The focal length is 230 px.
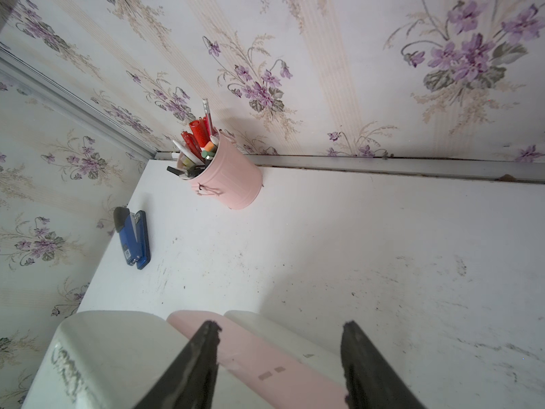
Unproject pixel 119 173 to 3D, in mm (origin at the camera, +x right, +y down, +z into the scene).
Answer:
(-454, -87, 687)

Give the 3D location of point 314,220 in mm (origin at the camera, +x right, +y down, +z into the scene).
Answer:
(63, 22, 343)

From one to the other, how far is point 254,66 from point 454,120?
0.24 metres

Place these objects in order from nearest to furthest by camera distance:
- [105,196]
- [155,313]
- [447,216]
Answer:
[447,216], [155,313], [105,196]

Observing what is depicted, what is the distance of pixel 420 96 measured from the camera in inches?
9.63

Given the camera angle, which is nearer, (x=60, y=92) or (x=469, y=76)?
(x=469, y=76)

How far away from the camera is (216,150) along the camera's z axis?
0.34m

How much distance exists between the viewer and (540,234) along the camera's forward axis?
0.709 ft

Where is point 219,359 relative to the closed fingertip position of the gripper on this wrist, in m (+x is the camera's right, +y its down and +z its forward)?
(-0.039, 0.051, 0.066)

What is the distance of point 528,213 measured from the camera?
0.23 m

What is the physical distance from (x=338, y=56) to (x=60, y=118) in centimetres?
68.0

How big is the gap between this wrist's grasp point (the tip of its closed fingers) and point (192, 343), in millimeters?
34

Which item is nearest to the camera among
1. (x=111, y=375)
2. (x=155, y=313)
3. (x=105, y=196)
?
(x=111, y=375)

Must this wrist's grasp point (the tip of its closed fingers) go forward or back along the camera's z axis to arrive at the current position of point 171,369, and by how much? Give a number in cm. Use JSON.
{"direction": "back", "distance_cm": 2.5}

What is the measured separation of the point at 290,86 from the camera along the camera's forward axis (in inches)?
11.66

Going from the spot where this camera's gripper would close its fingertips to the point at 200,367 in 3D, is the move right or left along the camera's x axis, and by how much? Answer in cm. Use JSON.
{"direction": "left", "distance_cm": 2.6}

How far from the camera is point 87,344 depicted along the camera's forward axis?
0.13 m

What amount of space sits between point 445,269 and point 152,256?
53.0cm

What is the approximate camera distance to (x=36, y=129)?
544 millimetres

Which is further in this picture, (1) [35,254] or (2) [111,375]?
(1) [35,254]

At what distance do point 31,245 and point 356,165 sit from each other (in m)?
0.76

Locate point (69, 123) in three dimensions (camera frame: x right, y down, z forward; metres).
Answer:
(-0.513, -0.191, 0.586)

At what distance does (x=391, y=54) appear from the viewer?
0.715ft

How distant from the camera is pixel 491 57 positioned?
19.1 cm

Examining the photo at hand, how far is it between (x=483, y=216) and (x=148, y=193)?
2.226 ft

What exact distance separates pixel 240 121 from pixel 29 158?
0.53 meters

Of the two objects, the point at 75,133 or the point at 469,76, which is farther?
the point at 75,133
